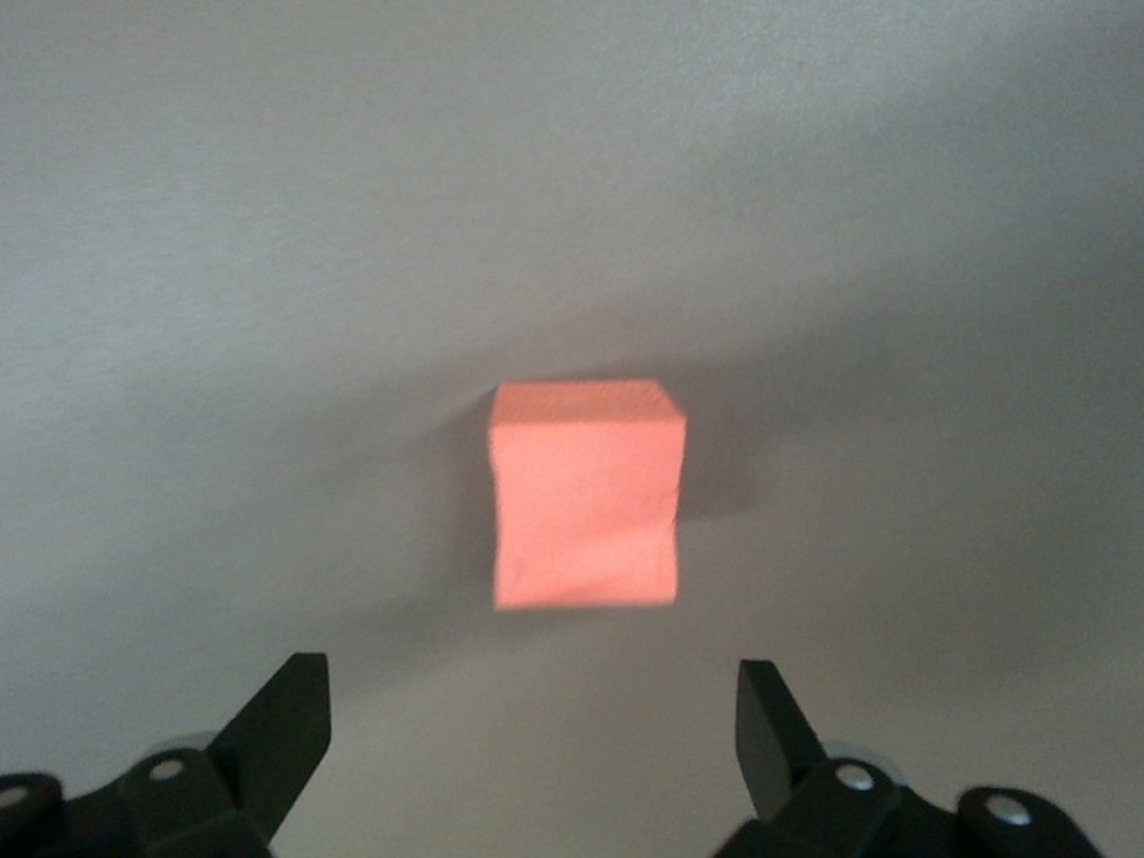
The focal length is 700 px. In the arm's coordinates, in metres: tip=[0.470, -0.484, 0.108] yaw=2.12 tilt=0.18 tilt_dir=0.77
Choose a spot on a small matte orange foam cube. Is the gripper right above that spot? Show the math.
Small matte orange foam cube: pixel (585, 454)
Spot straight below the gripper: (537, 585)
Offset right in the image ≈ 0.016 m
Offset up in the image ≈ 0.043 m
Image right, in the arm's axes = (cos(yaw), sin(yaw)) = (cos(2.12), sin(2.12)) = (-0.522, 0.853)
Image up, in the arm's axes = (-sin(yaw), cos(yaw)) = (-0.853, -0.522)
Move = offset right * image right + offset up * image up = 0.016 * (-0.522, 0.853) + 0.043 * (-0.853, -0.522) = (-0.045, -0.009) m
Goal = tip + move = (0.470, -0.484) + (-0.045, -0.009) = (0.425, -0.493) m
Length of the move = sqrt((-0.045)^2 + (-0.009)^2) = 0.046 m
Lined up (within 0.02 m)? 0.046 >= 0.02, so no
